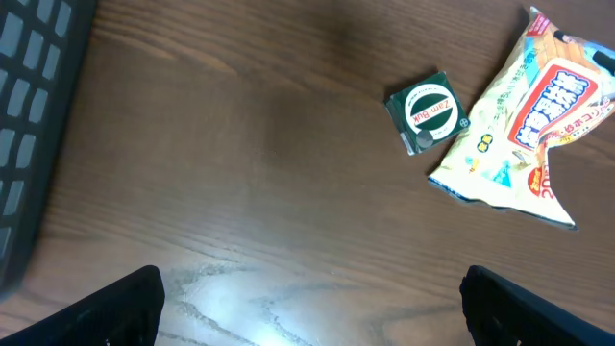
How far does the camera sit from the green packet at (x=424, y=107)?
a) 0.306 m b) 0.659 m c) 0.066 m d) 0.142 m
a
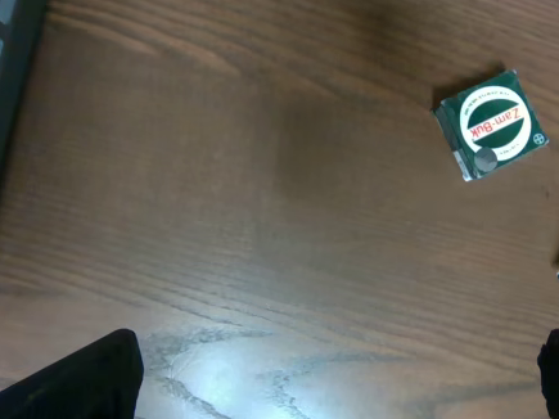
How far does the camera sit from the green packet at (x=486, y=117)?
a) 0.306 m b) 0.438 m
a
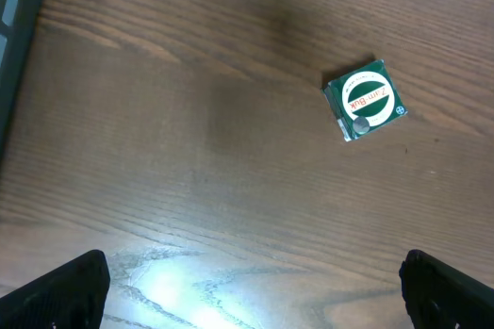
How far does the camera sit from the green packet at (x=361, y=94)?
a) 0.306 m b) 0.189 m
a
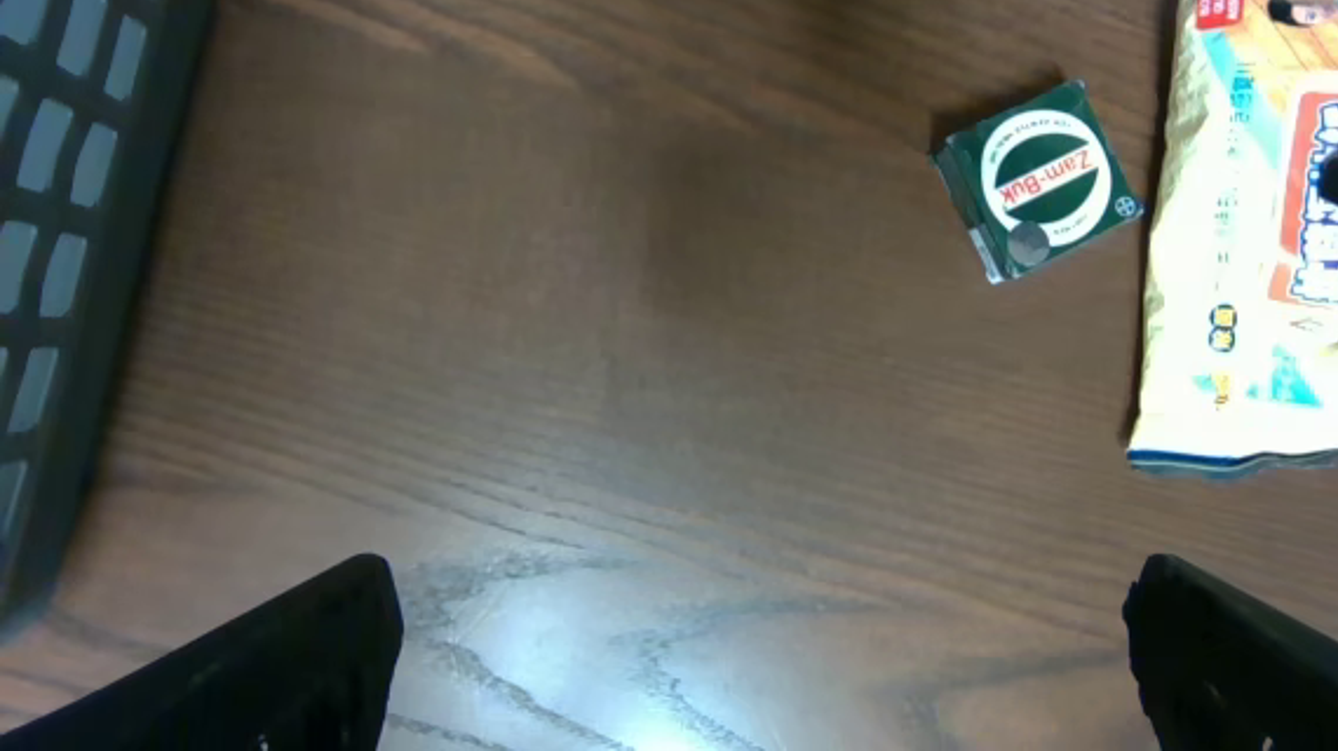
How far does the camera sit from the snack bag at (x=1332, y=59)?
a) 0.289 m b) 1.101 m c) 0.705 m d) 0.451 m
a
